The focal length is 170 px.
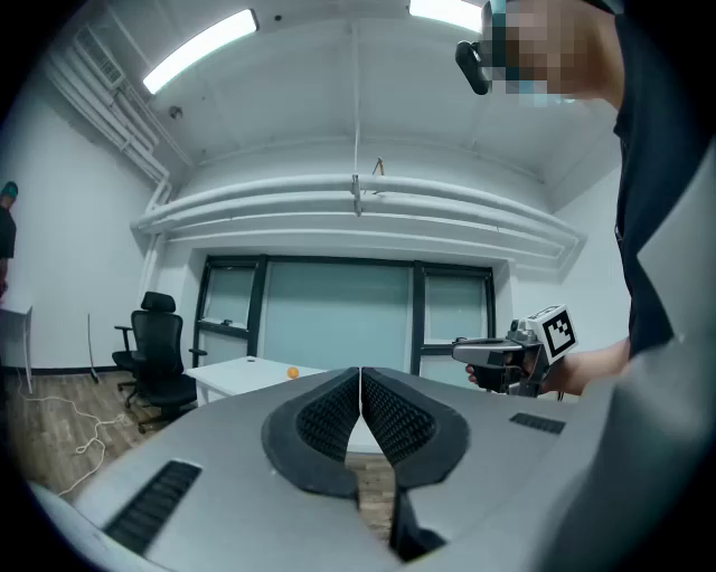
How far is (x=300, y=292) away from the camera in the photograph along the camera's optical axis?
1.782 meters

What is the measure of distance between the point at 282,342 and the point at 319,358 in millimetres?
441

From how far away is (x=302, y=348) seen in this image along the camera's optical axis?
1.666 m

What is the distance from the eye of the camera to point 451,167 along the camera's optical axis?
5.364 feet

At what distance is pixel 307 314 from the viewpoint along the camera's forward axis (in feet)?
5.686

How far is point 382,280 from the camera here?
5.839 ft

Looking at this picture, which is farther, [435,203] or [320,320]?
[320,320]

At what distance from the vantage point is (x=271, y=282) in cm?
181.6

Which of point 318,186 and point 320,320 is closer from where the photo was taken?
point 318,186

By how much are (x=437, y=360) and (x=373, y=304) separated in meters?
0.892

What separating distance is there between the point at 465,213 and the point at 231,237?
2.329 meters

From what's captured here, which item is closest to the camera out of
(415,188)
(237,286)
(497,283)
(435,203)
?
(415,188)

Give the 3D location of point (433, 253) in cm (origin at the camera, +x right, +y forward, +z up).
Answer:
(68.7, 148.7, 29.8)

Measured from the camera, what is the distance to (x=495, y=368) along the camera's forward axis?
185 millimetres

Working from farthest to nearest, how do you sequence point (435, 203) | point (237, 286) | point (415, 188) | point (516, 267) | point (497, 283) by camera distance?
point (237, 286)
point (497, 283)
point (516, 267)
point (435, 203)
point (415, 188)

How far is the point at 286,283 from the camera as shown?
180.7 cm

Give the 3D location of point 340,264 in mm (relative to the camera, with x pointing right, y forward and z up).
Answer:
(-205, 1800, 224)

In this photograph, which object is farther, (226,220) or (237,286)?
(237,286)

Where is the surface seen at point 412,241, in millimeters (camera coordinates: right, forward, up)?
(484, 1493, 398)

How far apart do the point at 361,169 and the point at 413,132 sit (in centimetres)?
81.9

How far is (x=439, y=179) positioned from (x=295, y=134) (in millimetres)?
1862

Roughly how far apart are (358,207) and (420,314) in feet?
3.770

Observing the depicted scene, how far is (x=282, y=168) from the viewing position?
1675mm
